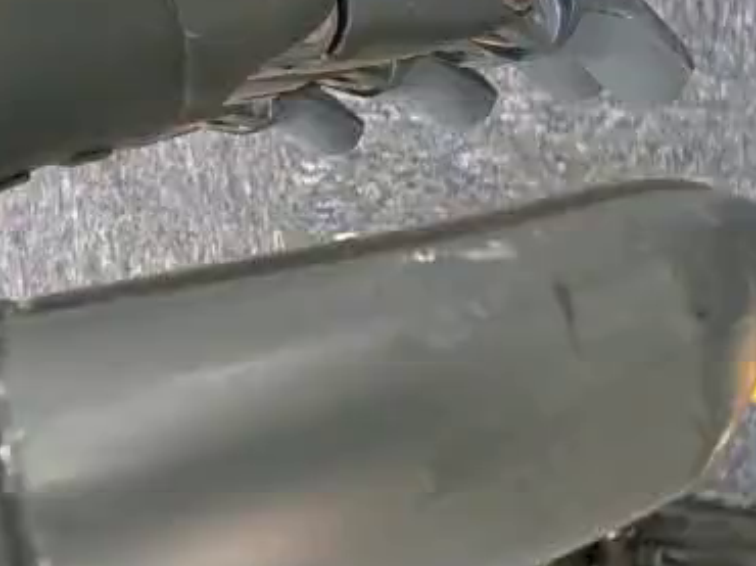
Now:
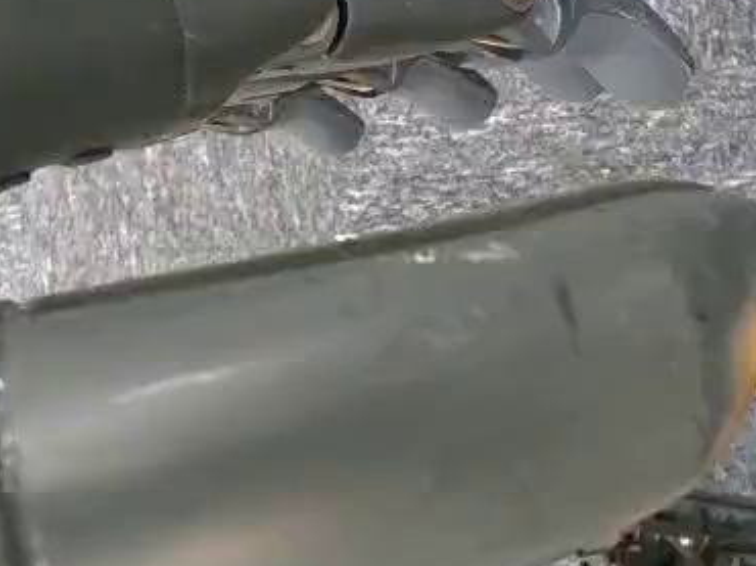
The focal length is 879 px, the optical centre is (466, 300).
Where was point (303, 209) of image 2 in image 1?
[255, 177]
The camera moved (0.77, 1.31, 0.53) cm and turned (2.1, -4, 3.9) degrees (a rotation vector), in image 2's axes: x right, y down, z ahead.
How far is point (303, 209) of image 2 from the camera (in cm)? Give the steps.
In image 1: (255, 177)
Lens distortion: small
With the camera's turn undone = (255, 177) rotated by (-2.1, 4, -3.9) degrees = (313, 223)
Shift in y = 223 − 209 = 14 px
Pixels from centre = 223 − 300 = -77 px
Depth = (focal length × move down − pixels from centre × move ahead) / shift = (879 × 1.31 − (-77) × 0.53) / 14 = (1151.49 − (-40.81)) / 14 = 1192.3 / 14 = 85.2 cm
